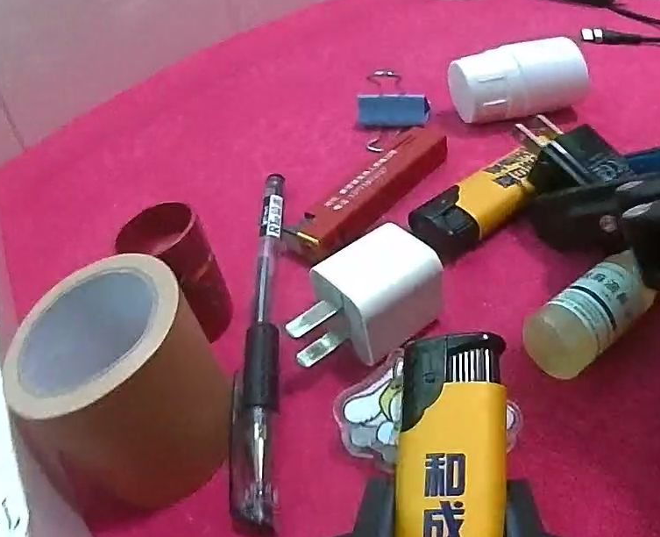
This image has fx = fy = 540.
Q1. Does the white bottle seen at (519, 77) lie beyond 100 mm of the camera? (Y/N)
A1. Y.

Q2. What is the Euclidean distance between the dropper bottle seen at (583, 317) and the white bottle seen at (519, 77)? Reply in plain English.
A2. The vector from the dropper bottle seen at (583, 317) to the white bottle seen at (519, 77) has a length of 136 mm.

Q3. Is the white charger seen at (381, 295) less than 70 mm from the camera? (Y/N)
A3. N.

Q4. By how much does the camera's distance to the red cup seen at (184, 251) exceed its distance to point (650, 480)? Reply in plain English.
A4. Seen from the camera, the red cup seen at (184, 251) lies further off than point (650, 480) by about 44 mm.

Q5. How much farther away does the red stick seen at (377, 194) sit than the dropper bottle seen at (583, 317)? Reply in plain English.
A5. The depth of the red stick seen at (377, 194) minus the depth of the dropper bottle seen at (583, 317) comes out to 69 mm.

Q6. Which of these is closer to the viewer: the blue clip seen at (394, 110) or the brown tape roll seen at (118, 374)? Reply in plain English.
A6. Weighing the blue clip seen at (394, 110) against the brown tape roll seen at (118, 374) for camera distance, the nearer is the brown tape roll.

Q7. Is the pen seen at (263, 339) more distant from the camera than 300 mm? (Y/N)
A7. N.

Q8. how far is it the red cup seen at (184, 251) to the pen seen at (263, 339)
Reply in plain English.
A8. The direct distance between the red cup seen at (184, 251) and the pen seen at (263, 339) works out to 35 mm.

